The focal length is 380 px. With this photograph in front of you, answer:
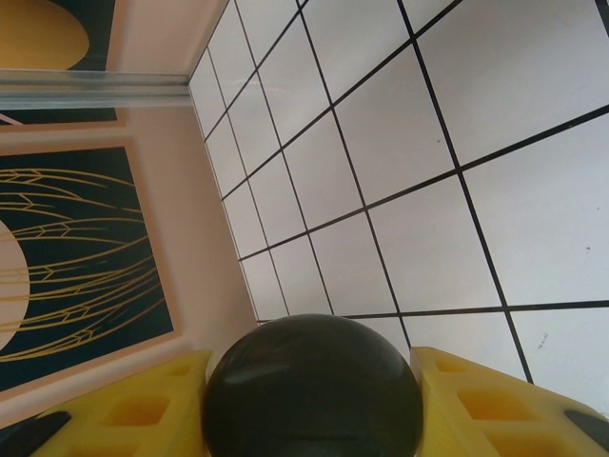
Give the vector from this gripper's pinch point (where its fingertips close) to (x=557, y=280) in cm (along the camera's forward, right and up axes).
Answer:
(13.1, 15.0, 0.6)

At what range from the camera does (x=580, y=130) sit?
19.9 cm

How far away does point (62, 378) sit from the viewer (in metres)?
0.503

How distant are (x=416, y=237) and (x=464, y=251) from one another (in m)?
0.042

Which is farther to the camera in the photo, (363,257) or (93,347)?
(93,347)

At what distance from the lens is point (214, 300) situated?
0.626 m

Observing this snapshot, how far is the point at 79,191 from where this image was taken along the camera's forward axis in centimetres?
56.0

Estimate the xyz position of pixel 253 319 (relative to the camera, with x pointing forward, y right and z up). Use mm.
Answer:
(613, -83, -142)

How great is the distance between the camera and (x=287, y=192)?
44.1 centimetres

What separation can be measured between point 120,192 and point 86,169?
5.8 centimetres

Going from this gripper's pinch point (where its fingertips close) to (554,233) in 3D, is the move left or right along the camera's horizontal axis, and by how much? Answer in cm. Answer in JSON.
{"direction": "right", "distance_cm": 14.6}

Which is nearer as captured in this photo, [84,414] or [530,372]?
[84,414]

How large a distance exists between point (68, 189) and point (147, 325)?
233 mm

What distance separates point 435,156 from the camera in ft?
0.897

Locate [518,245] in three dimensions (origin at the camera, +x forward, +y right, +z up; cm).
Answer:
(23.8, 13.6, -0.8)

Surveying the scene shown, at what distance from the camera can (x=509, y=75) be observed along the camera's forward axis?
0.726 feet

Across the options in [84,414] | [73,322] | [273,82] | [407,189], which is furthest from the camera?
[73,322]

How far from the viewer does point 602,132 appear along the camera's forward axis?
0.191 m

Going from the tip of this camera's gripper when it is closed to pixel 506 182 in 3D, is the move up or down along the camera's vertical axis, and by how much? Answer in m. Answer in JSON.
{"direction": "up", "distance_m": 0.066}

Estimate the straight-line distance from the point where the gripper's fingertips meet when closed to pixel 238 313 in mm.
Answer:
568

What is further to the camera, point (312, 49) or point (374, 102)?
point (312, 49)

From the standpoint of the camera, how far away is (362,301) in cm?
37.5

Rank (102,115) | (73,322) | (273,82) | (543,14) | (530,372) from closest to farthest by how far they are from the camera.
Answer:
1. (543,14)
2. (530,372)
3. (273,82)
4. (73,322)
5. (102,115)

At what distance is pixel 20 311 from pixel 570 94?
625 millimetres

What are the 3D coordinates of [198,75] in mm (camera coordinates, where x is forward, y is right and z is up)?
(572, -162, 240)

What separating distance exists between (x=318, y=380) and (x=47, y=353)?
1.856 ft
